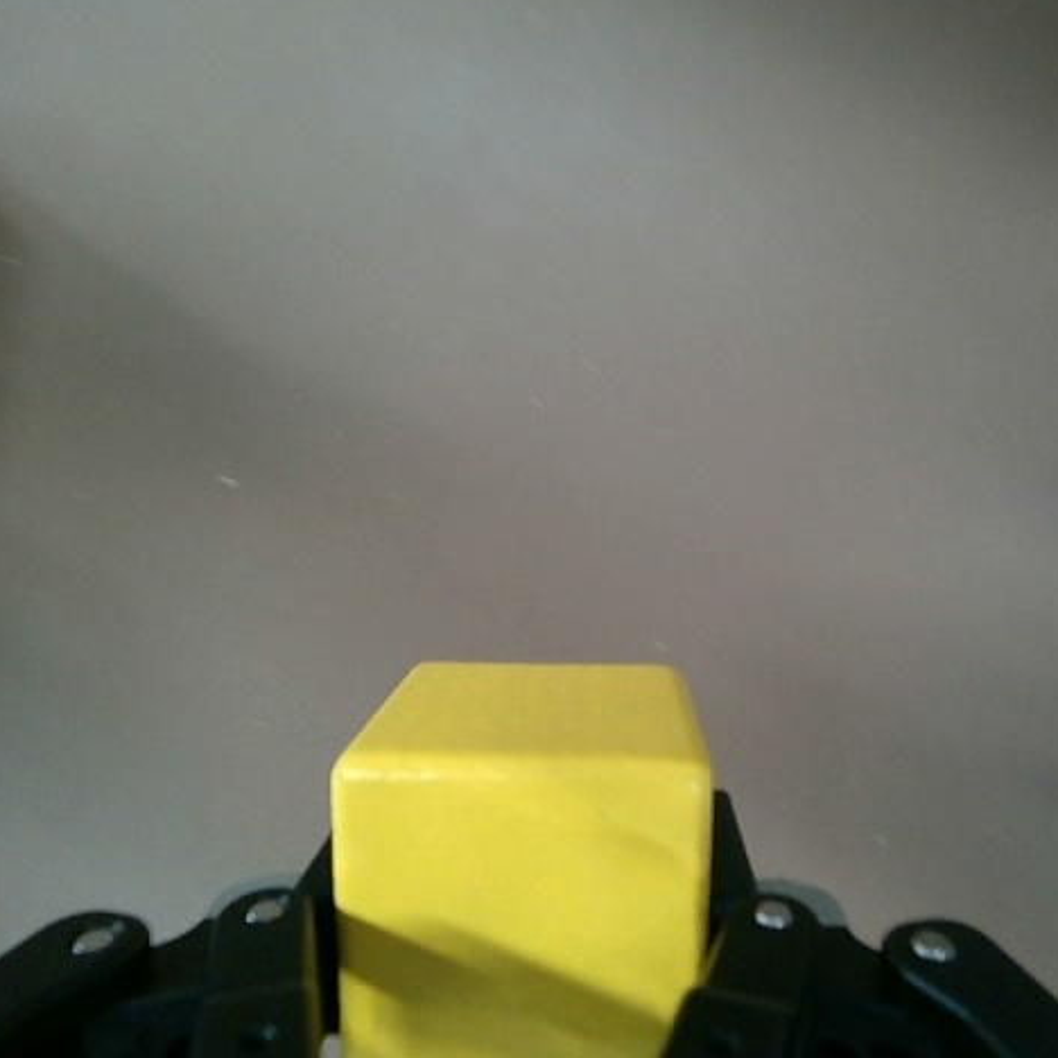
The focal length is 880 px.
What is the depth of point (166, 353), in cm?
50.1
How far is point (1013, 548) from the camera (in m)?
0.421
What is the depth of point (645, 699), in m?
0.144
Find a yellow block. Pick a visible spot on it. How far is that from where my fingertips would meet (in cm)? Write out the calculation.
Where the fingertips would meet: at (549, 837), depth: about 16.4 cm
Yellow block: at (523, 808), depth: about 11.6 cm
Forward = object depth - fingertip depth = 11.6 - 16.4 = -4.8 cm
Right of the fingertips: about 0.0 cm
Down from the fingertips: about -2.1 cm
Distance = sqrt(forward^2 + right^2 + down^2) = sqrt((-4.8)^2 + 0.0^2 + (-2.1)^2) = 5.2 cm
